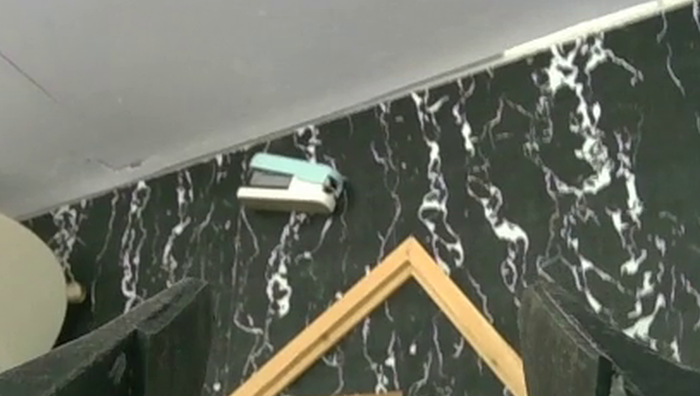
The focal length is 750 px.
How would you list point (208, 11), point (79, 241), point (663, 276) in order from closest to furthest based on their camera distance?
1. point (663, 276)
2. point (208, 11)
3. point (79, 241)

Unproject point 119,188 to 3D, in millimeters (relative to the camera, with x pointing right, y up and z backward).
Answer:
(-259, 10, -862)

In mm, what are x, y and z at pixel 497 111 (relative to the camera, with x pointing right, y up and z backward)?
(134, 78, -665)

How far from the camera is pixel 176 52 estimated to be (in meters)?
0.718

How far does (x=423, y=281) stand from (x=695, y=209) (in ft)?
0.714

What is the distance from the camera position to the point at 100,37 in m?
0.704

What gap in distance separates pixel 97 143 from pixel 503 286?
48.8cm

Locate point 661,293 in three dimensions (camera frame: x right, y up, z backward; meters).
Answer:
(0.223, -0.068, -0.519)

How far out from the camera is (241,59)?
2.374 ft

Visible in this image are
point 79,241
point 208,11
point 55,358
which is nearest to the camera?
point 55,358

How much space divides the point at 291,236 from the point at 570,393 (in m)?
0.609

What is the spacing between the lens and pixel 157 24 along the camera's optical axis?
2.268 ft

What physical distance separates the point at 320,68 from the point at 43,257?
0.321 meters

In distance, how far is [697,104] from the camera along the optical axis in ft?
1.881

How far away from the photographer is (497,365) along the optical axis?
0.549 metres

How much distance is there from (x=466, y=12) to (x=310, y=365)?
33.9cm

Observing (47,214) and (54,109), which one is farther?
(47,214)

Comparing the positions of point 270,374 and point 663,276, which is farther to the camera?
point 270,374

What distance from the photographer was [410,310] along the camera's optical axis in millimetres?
611

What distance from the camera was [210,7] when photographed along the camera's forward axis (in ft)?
2.203

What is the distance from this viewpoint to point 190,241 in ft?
2.521

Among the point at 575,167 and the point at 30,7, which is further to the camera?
the point at 30,7

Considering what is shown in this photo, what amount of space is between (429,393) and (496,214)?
0.512 ft
